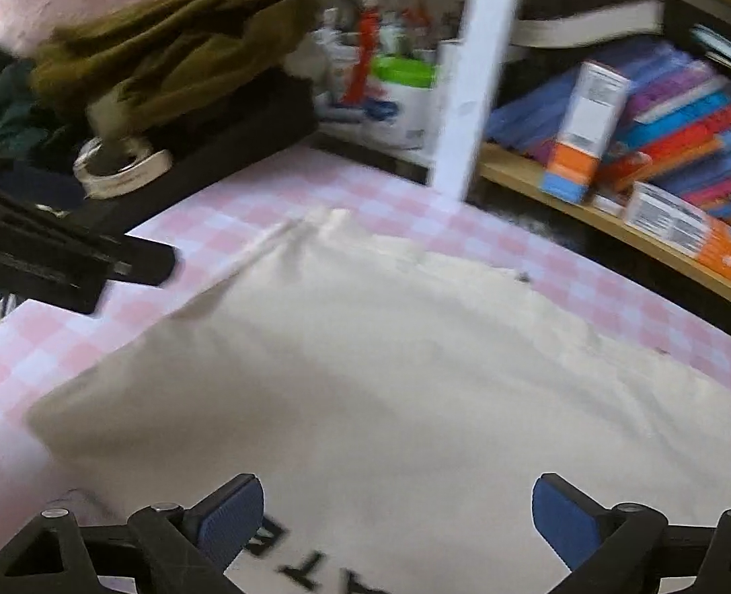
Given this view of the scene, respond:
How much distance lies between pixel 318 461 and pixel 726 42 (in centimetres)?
51.3

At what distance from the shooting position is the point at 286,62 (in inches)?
23.86

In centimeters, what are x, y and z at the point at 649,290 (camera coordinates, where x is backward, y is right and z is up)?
(-49.0, 31.2, 1.5)

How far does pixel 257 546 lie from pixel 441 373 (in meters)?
0.163

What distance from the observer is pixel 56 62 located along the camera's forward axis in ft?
1.195

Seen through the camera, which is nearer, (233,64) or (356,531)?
(356,531)

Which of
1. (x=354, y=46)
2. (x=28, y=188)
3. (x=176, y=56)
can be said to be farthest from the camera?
(x=354, y=46)

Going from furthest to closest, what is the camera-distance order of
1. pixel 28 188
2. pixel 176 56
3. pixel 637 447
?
pixel 176 56 > pixel 637 447 > pixel 28 188

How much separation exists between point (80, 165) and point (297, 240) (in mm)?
230

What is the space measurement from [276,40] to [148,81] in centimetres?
11.6

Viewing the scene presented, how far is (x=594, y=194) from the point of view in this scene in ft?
1.585

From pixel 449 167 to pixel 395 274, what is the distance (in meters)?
0.179

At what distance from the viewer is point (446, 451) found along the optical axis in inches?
10.77

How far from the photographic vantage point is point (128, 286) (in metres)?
0.347

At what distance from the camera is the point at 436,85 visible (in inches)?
21.59

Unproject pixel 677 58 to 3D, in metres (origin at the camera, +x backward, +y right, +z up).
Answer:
(-0.405, 0.315, 0.261)

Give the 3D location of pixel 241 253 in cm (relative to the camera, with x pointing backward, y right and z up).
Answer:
(-38.9, -9.8, 3.5)

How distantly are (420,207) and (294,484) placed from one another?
326 mm

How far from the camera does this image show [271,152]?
21.60 inches

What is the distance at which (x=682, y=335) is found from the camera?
1.324 ft

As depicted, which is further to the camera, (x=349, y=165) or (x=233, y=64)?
(x=349, y=165)

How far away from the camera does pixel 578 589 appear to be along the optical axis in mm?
57

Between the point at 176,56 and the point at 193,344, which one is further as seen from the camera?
the point at 176,56
